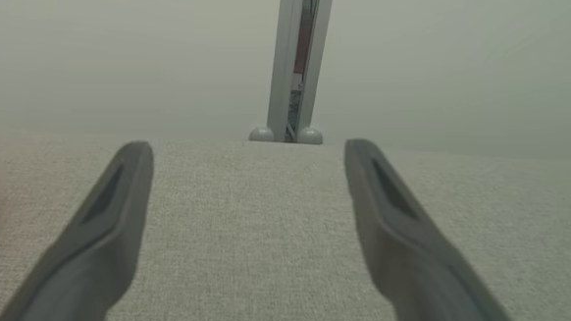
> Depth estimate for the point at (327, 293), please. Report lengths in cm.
Around 28.6 cm.
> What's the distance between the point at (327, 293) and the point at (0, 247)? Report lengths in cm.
Around 19.3 cm.
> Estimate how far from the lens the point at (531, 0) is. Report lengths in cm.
Around 66.3 cm.
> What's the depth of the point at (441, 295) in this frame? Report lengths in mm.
Around 71 mm.
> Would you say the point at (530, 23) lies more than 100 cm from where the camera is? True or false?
False.
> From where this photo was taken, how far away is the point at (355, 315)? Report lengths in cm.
Around 27.5 cm.
